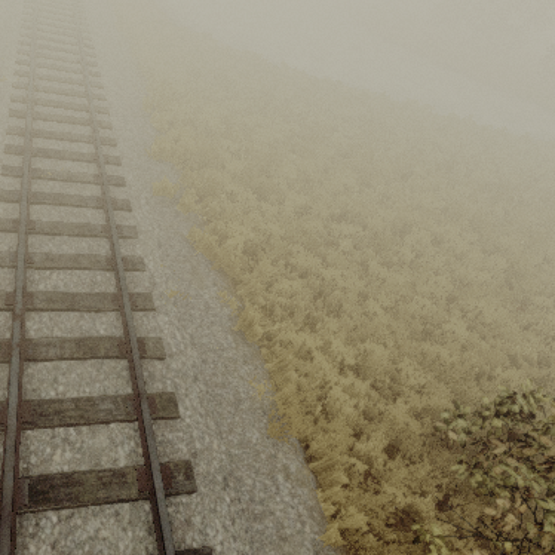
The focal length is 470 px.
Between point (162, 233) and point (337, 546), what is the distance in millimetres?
6443

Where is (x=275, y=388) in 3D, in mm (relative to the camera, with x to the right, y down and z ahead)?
(-62, 1743, 7356)

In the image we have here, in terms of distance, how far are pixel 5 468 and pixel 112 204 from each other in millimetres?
5784

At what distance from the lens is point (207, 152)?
13.2 metres

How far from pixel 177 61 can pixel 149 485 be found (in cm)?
1957

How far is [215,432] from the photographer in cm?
605

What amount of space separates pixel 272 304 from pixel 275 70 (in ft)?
53.1

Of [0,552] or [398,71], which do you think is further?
[398,71]

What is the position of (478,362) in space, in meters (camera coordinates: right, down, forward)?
(3.79, 1.69, 9.69)

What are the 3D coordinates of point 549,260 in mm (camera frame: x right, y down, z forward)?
(7560, -372, 14913)

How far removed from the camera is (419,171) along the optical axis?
56.3 ft

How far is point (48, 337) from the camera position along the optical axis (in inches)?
243

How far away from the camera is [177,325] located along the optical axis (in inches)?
289

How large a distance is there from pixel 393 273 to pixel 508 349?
9.21 ft

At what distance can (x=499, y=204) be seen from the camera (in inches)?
656

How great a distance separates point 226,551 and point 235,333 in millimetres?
3702

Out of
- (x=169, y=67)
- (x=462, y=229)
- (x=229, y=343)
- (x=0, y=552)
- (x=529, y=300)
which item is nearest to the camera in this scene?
(x=0, y=552)

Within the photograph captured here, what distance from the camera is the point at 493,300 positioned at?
458 inches

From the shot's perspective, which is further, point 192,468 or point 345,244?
point 345,244

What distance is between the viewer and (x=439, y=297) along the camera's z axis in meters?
11.0

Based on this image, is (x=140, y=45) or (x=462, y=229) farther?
(x=140, y=45)

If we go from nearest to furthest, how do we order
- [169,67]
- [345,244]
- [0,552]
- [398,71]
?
1. [0,552]
2. [345,244]
3. [169,67]
4. [398,71]
